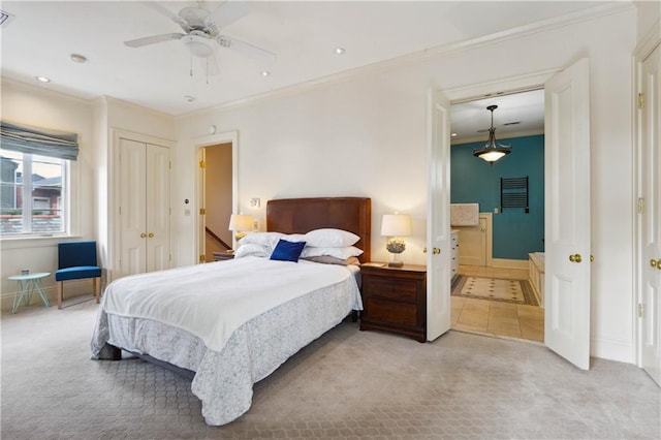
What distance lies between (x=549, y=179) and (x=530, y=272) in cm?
359

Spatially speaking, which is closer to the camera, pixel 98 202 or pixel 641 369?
pixel 641 369

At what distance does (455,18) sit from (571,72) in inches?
41.5

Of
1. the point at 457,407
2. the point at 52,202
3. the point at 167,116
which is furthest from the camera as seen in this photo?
the point at 167,116

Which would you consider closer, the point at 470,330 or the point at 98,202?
the point at 470,330

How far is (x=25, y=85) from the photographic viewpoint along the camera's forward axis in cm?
414

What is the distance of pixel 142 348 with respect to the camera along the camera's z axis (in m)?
2.28

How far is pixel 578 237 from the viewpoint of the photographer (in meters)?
2.48

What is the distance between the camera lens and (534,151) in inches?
253

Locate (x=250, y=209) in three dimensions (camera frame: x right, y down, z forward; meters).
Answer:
(-1.21, -0.16, 4.79)

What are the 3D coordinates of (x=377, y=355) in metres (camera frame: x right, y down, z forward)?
(0.40, 1.15, 2.69)

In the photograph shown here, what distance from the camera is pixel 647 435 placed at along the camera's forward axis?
172 centimetres

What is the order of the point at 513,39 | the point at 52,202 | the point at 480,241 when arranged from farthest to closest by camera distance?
1. the point at 480,241
2. the point at 52,202
3. the point at 513,39

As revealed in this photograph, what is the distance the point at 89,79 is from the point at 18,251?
2.43 meters

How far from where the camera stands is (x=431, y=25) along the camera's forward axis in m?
2.89

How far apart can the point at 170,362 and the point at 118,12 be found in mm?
2872

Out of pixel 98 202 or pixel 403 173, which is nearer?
pixel 403 173

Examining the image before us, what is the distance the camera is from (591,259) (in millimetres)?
2588

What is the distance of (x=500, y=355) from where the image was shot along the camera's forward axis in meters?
2.69

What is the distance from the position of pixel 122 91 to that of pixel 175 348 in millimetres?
3994

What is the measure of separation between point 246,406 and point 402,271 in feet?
5.85

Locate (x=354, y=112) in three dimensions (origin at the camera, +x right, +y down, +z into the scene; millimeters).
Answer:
(299, -1328, 3895)

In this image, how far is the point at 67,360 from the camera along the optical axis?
261 centimetres
